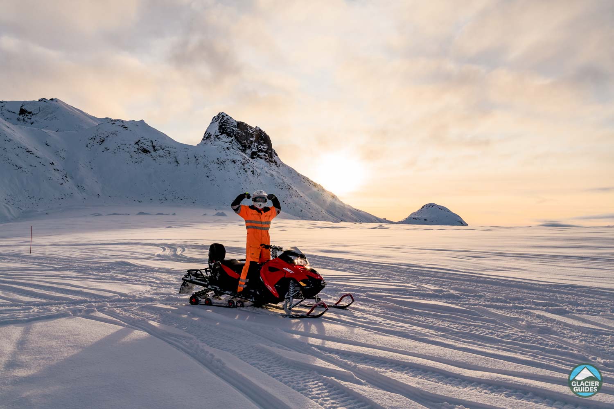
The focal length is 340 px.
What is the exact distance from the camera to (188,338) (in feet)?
15.2

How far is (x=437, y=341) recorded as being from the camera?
433 centimetres

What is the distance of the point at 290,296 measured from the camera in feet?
18.6

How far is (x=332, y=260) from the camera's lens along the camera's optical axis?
1112 centimetres

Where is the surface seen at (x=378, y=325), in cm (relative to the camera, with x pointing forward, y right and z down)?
(498, 105, 178)

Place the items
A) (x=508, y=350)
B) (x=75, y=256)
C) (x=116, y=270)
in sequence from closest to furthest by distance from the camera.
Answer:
(x=508, y=350), (x=116, y=270), (x=75, y=256)

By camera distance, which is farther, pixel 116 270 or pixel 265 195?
pixel 116 270

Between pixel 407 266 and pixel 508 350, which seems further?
pixel 407 266

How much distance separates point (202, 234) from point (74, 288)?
1470 centimetres

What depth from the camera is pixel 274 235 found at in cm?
2189

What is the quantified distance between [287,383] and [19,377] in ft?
8.74

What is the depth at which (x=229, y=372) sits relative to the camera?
3.58 meters

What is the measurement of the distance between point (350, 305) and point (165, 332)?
3.09 m

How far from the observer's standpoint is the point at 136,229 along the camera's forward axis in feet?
83.5

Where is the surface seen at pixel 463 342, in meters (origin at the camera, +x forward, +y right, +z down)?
(4.30, 1.99, 1.75)

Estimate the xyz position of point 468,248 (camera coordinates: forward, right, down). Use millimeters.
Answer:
(13969, 6615, 1807)

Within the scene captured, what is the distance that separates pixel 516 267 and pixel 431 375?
7.28m

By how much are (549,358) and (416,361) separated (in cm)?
155

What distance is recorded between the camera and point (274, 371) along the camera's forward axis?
3629mm

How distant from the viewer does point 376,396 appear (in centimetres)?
309

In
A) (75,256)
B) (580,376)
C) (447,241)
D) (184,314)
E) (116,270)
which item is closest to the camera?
(580,376)

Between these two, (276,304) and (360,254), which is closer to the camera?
(276,304)

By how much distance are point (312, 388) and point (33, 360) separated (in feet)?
10.3
